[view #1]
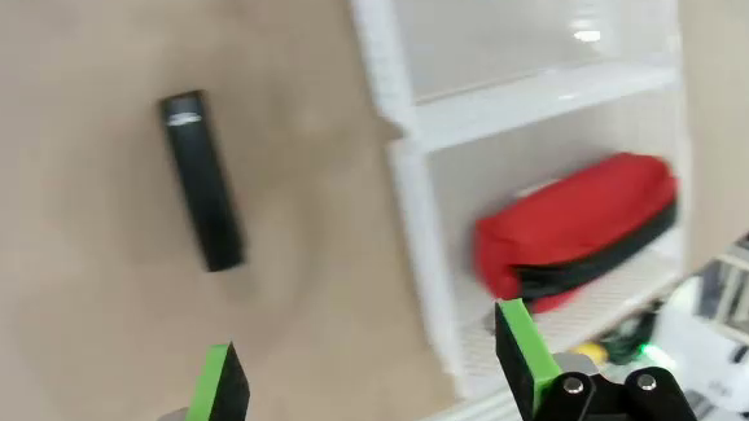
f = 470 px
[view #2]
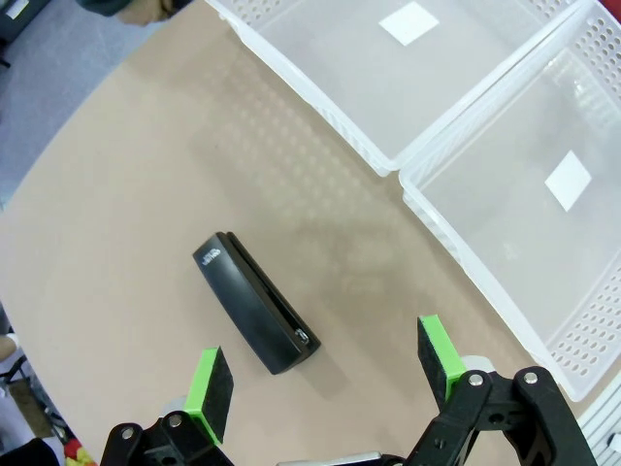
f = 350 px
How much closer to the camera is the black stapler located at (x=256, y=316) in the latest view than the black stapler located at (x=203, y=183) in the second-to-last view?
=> 42 mm
